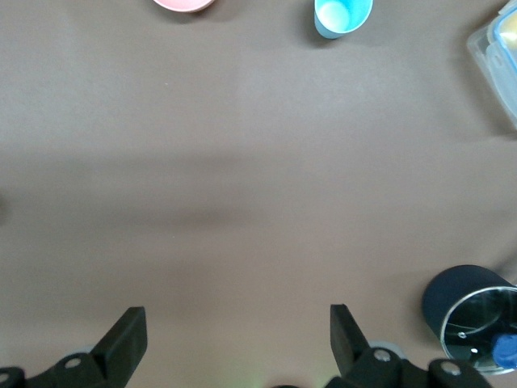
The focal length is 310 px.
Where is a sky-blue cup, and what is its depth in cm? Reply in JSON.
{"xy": [336, 16], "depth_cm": 48.1}
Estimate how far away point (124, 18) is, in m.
0.50
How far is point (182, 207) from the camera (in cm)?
57.9
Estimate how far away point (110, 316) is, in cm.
64.9
